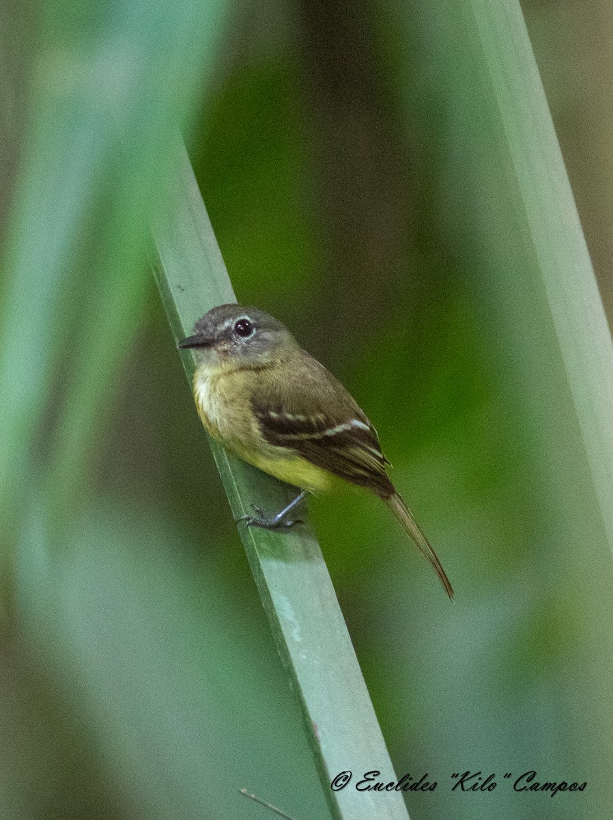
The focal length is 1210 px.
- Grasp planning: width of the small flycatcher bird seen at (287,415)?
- roughly 0.036 m
